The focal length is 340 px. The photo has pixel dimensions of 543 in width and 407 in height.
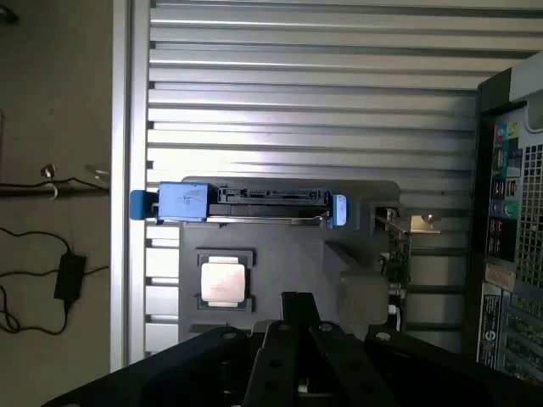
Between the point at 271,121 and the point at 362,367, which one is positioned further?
the point at 271,121

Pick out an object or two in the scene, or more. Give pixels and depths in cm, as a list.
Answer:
- square silver processor [223, 281]: 32.0 cm
- metal bracket [399, 253]: 26.9 cm
- hard drive [254, 201]: 18.2 cm
- holder [288, 253]: 33.1 cm

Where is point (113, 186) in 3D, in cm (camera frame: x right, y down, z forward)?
(-16.2, -2.1, 34.1)

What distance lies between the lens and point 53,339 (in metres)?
1.23

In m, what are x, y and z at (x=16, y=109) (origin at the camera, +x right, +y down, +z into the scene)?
(-0.923, -0.355, 1.198)

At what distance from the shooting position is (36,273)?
121.6 cm

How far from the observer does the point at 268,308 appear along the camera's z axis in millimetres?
334

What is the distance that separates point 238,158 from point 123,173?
0.392ft

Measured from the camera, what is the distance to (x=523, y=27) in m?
0.33

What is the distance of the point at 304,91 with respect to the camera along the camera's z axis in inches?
13.20

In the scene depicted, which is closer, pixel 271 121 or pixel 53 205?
pixel 271 121

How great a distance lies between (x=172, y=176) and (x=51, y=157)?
1.11 m

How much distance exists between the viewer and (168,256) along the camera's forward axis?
0.34 m

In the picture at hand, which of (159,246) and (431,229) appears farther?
(159,246)

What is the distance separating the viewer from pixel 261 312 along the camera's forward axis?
1.096 ft

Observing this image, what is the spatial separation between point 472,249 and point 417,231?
15.1 centimetres

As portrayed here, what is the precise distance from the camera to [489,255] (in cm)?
31.0

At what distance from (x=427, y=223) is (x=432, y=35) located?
0.23m
